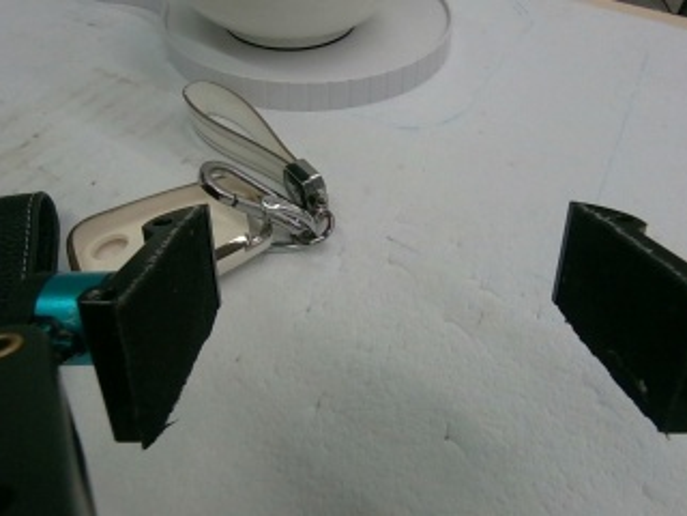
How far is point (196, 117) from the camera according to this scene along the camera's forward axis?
0.667ft

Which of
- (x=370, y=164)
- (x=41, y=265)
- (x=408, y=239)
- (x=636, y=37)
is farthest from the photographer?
(x=636, y=37)

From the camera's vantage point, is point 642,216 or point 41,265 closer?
point 41,265

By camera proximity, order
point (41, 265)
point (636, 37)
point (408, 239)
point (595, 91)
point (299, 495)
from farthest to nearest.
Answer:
1. point (636, 37)
2. point (595, 91)
3. point (408, 239)
4. point (41, 265)
5. point (299, 495)

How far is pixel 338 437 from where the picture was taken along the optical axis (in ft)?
0.426

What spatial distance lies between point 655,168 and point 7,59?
0.340 meters

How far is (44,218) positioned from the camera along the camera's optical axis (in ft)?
0.528

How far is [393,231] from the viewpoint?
7.09 inches

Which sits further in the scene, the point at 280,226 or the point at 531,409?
the point at 280,226

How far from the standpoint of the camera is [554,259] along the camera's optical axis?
17.3cm

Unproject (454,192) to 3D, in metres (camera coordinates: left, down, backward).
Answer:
(-0.046, -0.027, -0.195)

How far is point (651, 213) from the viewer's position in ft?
0.621

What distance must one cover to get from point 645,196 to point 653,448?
11.2cm

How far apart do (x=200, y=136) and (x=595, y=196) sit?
0.175m

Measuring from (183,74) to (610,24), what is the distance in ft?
0.890

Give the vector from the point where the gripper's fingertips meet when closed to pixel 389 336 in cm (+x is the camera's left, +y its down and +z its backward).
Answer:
(-0.5, 1.9, -3.8)

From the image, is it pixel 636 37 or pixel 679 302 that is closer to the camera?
pixel 679 302

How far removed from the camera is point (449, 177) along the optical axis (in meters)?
0.201

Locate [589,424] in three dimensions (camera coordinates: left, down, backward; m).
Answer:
(-0.071, 0.048, -0.133)

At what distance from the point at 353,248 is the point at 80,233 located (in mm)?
93

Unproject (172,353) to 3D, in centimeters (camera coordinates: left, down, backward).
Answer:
(3.0, 1.7, -8.3)

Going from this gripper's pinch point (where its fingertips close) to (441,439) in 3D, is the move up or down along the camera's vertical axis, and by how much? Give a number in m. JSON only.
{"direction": "down", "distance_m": 0.044}

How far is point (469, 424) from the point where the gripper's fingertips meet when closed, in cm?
5.3

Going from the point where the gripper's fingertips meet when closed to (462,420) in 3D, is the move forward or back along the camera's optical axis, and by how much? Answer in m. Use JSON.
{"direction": "forward", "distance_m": 0.021}

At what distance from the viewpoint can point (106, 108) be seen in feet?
0.751

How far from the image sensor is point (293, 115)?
0.752 feet

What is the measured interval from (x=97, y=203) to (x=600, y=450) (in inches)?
7.67
